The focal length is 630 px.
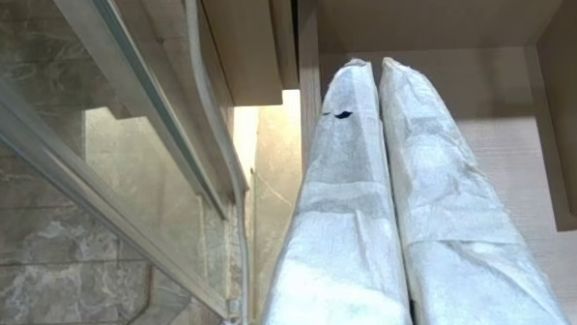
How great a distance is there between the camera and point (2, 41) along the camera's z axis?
0.23m

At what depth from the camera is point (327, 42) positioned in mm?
574

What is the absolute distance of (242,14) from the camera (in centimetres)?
49.3

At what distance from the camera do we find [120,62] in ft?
1.20

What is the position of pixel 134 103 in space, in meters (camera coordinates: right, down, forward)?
(-0.092, -0.037, 0.387)

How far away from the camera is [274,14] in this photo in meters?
0.50

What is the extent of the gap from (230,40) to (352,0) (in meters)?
0.11

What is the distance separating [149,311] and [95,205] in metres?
0.51

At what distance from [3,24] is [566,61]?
0.46 meters

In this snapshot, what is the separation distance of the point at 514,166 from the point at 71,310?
21.41 inches

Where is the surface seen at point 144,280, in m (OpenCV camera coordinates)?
(-0.174, 0.145, 0.800)

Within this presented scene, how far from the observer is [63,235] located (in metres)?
0.82

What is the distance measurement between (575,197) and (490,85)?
0.13 meters

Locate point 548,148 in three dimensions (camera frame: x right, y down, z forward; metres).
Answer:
(0.242, -0.013, 0.563)

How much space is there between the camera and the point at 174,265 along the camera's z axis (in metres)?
0.47

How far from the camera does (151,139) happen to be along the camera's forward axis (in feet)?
1.37

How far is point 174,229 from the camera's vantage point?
465mm
